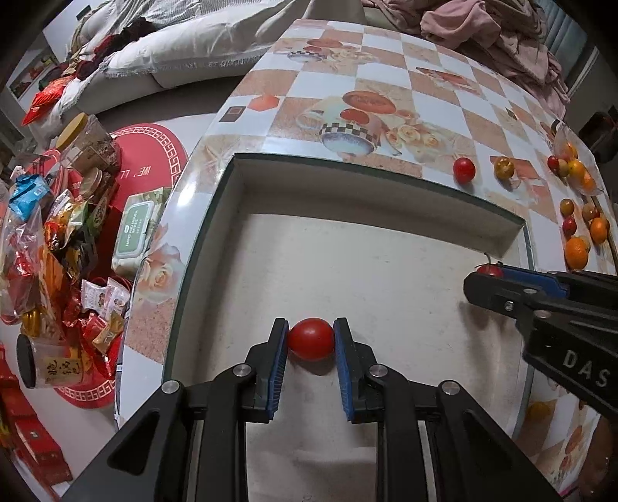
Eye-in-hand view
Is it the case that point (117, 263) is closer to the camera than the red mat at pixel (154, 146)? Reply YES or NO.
YES

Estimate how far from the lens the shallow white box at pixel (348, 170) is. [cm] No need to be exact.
approx. 13 centimeters

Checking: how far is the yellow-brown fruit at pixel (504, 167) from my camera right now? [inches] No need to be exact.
approx. 6 inches

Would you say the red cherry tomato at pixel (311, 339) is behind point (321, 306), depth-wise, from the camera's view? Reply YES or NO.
NO

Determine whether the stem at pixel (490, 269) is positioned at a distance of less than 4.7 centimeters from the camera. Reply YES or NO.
NO

